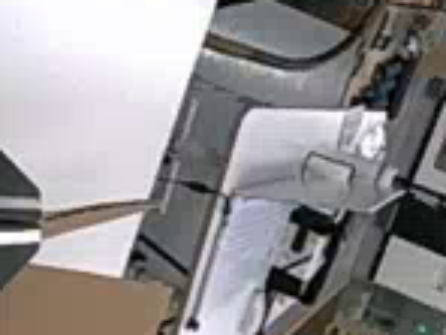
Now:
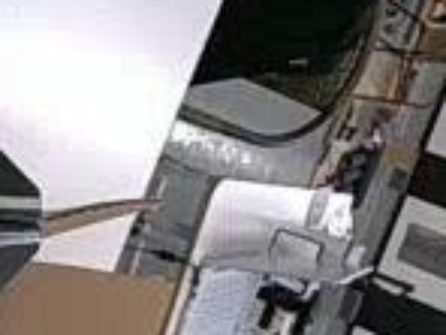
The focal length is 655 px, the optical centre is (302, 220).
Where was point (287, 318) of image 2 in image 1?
[320, 241]
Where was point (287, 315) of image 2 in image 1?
[320, 238]
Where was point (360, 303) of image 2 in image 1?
[396, 212]
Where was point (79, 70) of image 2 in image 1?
[93, 32]
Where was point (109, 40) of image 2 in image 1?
out of view
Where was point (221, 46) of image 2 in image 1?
out of view
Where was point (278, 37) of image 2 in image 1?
out of view
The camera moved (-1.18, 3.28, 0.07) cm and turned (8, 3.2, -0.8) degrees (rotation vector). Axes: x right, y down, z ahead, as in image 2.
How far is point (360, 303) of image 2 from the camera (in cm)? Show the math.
Same point in image 1: (396, 212)
Lens distortion: small
With the camera's turn undone = (396, 212) rotated by (-8, -3.2, 0.8) degrees = (359, 305)
Parallax in y = 305 - 303 = 2 px, too small to triangulate
Depth ≈ 986.9 cm
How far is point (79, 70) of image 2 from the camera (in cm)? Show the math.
Same point in image 1: (93, 32)
Lens distortion: small
With the camera's turn undone = (93, 32) rotated by (-8, -3.2, 0.8) degrees = (61, 122)
Parallax in y = 122 - 70 = 52 px
Pixels from centre = 122 - 220 = -98 px
Depth = (focal length · move down - pixels from centre · move ahead) / parallax = (655 · 3.28 - (-98) · 0.07) / 52 = (2148.4 - (-6.86)) / 52 = 2155.26 / 52 = 41.4 cm
